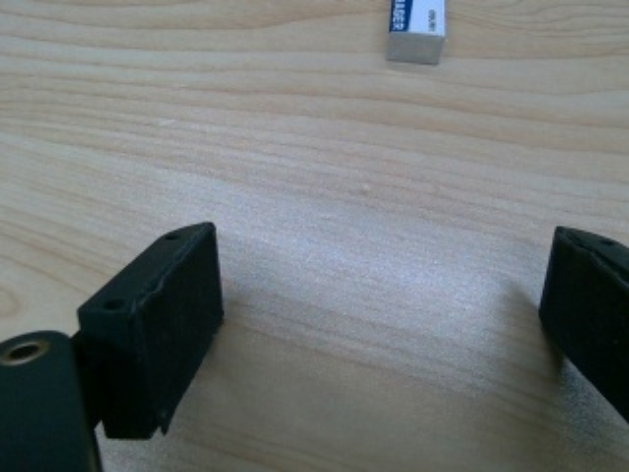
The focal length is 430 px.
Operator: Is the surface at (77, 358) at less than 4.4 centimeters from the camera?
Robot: No.
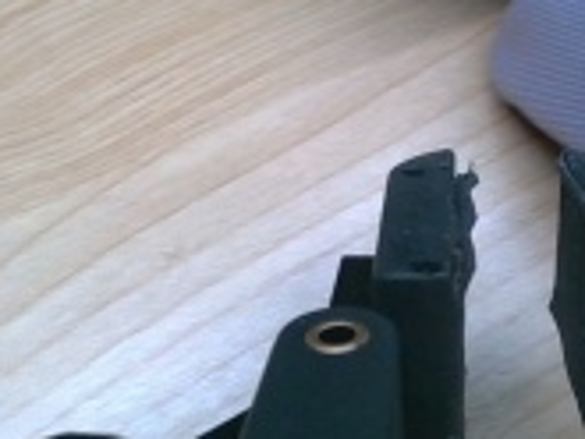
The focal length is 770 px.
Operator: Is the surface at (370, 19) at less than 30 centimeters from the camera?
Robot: Yes.
